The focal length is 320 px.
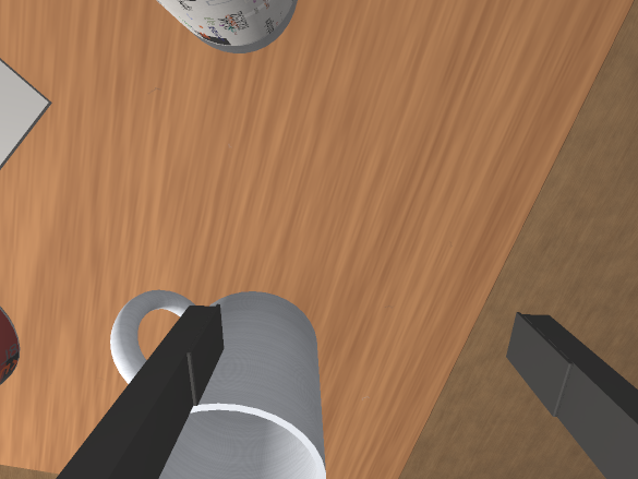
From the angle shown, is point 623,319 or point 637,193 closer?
point 637,193

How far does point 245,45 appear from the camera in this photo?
15.3 cm

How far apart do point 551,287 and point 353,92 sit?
3.561 feet

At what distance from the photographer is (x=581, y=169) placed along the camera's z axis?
0.876m

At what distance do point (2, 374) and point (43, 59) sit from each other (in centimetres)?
18.6

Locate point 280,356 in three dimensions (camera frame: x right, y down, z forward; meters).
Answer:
(-0.018, 0.056, 0.158)

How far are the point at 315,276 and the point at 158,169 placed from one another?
0.365 ft

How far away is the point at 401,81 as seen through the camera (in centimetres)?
17.4

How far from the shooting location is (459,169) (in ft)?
0.623

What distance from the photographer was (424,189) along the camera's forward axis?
0.193 meters

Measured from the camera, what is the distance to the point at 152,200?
7.37 inches

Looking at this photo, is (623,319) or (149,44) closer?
(149,44)

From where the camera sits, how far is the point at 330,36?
166mm

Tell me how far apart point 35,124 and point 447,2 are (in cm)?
22.6

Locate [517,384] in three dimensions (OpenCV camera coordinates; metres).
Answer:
(0.664, 0.483, 1.093)

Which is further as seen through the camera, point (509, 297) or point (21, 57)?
point (509, 297)

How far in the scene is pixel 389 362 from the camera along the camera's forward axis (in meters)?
0.230
